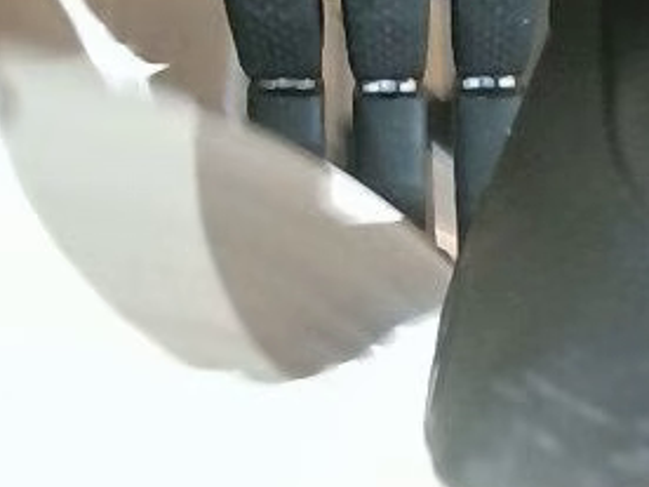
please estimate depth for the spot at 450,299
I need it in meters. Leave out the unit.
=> 0.09
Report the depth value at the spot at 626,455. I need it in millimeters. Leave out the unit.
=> 77
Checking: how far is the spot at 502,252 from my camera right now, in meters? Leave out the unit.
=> 0.07
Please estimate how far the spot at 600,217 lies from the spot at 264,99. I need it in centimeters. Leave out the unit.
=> 10
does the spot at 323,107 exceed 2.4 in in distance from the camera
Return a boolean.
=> true
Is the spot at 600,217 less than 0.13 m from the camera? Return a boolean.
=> true
